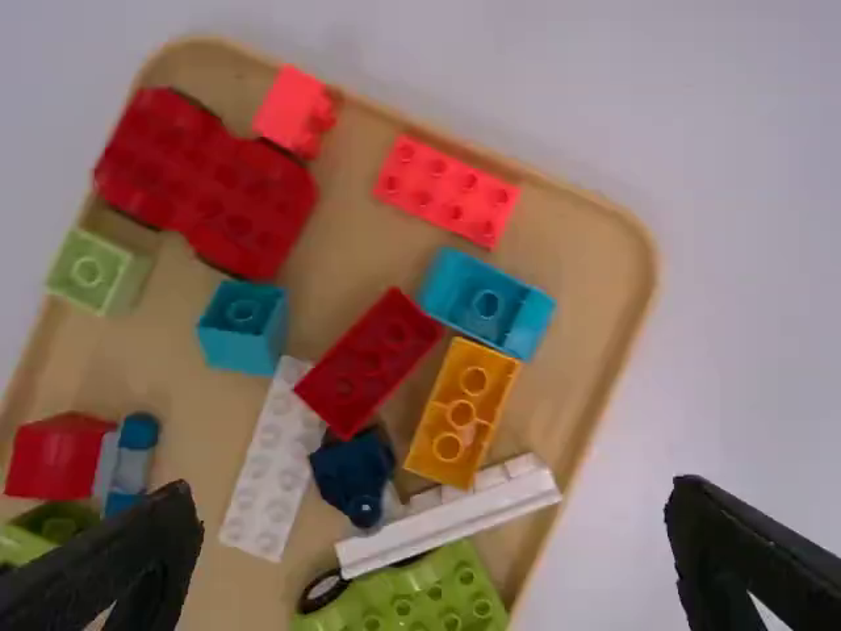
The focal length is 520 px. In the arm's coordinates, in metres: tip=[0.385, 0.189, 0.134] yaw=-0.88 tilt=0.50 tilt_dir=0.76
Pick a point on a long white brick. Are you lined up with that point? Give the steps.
Long white brick: pixel (272, 464)
Spot straight below the gripper: (445, 409)
Error right in the picture ≈ -0.084 m
Error up in the picture ≈ -0.028 m
Picture right, in the arm's axes = (cos(yaw), sin(yaw)) = (cos(-0.88), sin(-0.88)) = (0.637, -0.771)
Picture up, in the arm's axes = (-sin(yaw), cos(yaw)) = (0.771, 0.637)
Move = error right × picture right + error up × picture up = -0.084 × (0.637, -0.771) + (-0.028) × (0.771, 0.637) = (-0.075, 0.047) m
Goal = tip + move = (0.385, 0.189) + (-0.075, 0.047) = (0.310, 0.236) m
Length of the move = √((-0.075)² + 0.047²) = 0.089 m
Lined up (within 0.02 m)? 0.089 ≥ 0.02, so no
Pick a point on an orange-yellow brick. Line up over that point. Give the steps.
Orange-yellow brick: pixel (464, 410)
Spot straight below the gripper: (445, 409)
Error right in the picture ≈ 0.009 m
Error up in the picture ≈ -0.001 m
Picture right, in the arm's axes = (cos(yaw), sin(yaw)) = (cos(-0.88), sin(-0.88)) = (0.637, -0.771)
Picture up, in the arm's axes = (-sin(yaw), cos(yaw)) = (0.771, 0.637)
Move = error right × picture right + error up × picture up = 0.009 × (0.637, -0.771) + (-0.001) × (0.771, 0.637) = (0.005, -0.008) m
Goal = tip + move = (0.385, 0.189) + (0.005, -0.008) = (0.390, 0.181) m
Length of the move = √(0.005² + (-0.008)²) = 0.009 m
Lined up to begin with (within 0.02 m)? 0.009 < 0.02, so yes
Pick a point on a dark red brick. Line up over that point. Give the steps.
Dark red brick: pixel (368, 363)
Spot straight below the gripper: (445, 409)
Error right in the picture ≈ -0.034 m
Error up in the picture ≈ 0.022 m
Picture right, in the arm's axes = (cos(yaw), sin(yaw)) = (cos(-0.88), sin(-0.88)) = (0.637, -0.771)
Picture up, in the arm's axes = (-sin(yaw), cos(yaw)) = (0.771, 0.637)
Move = error right × picture right + error up × picture up = -0.034 × (0.637, -0.771) + 0.022 × (0.771, 0.637) = (-0.005, 0.040) m
Goal = tip + move = (0.385, 0.189) + (-0.005, 0.040) = (0.380, 0.229) m
Length of the move = √((-0.005)² + 0.040²) = 0.040 m
Lined up to begin with (within 0.02 m)? 0.040 ≥ 0.02, so no
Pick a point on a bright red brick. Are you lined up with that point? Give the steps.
Bright red brick: pixel (448, 189)
Spot straight below the gripper: (445, 409)
Error right in the picture ≈ 0.002 m
Error up in the picture ≈ 0.104 m
Picture right, in the arm's axes = (cos(yaw), sin(yaw)) = (cos(-0.88), sin(-0.88)) = (0.637, -0.771)
Picture up, in the arm's axes = (-sin(yaw), cos(yaw)) = (0.771, 0.637)
Move = error right × picture right + error up × picture up = 0.002 × (0.637, -0.771) + 0.104 × (0.771, 0.637) = (0.081, 0.065) m
Goal = tip + move = (0.385, 0.189) + (0.081, 0.065) = (0.466, 0.254) m
Length of the move = √(0.081² + 0.065²) = 0.104 m
Lined up (within 0.02 m)? 0.104 ≥ 0.02, so no
